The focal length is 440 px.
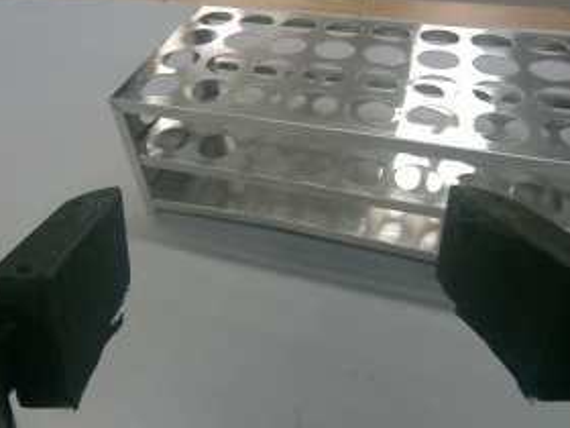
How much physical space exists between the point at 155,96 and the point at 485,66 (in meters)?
0.14

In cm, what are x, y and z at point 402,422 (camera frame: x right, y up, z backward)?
(4.3, -7.7, -16.5)

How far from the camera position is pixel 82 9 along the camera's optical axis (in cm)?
44.5

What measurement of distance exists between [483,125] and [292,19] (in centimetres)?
12.0

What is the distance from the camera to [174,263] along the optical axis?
216mm

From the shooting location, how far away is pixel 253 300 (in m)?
0.20

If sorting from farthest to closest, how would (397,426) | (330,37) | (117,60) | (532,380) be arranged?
(117,60), (330,37), (397,426), (532,380)

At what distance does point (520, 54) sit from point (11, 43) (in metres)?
0.42

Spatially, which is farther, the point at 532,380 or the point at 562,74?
the point at 562,74

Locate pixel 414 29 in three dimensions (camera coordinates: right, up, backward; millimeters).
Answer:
(64, 91, -224)

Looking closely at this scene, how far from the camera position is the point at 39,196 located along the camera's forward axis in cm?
25.0

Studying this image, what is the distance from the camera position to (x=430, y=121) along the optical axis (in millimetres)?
172

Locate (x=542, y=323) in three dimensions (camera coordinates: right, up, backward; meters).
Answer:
(0.042, -0.018, -0.075)

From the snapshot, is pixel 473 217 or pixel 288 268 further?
pixel 288 268

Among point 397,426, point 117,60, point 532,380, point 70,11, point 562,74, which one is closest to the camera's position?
point 532,380

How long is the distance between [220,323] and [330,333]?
0.05 meters

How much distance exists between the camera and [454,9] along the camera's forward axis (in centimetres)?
46.0

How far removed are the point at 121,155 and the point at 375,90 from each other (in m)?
0.17

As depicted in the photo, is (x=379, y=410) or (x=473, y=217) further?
(x=379, y=410)

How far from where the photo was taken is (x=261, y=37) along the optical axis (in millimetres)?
222

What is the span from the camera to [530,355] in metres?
0.08

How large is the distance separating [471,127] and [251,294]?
0.375ft

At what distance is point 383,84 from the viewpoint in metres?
0.19
